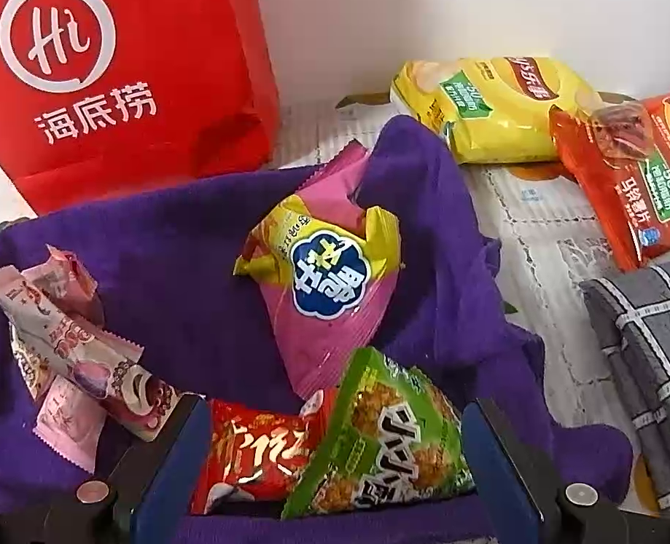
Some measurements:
Question: From this vantage point, how far off is the pink-and-yellow packet?
Answer: 7.7 inches.

Question: How far does the camera sit from the red paper bag seen at [95, 33]?
Answer: Roughly 8.4 inches.

Question: Does this frame include the red packet?
Answer: Yes.

Question: Say the depth of the spot at [361, 426].
Answer: Depth: 5.8 inches.

